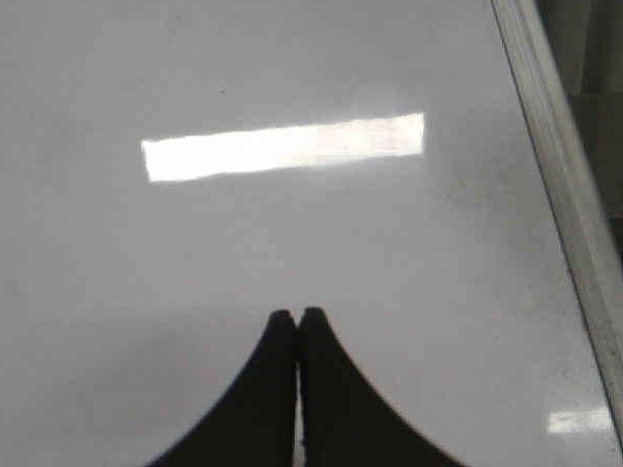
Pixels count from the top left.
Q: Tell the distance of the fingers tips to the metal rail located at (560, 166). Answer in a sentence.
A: The Euclidean distance from the gripper fingertips to the metal rail located at (560, 166) is 15.1 centimetres.
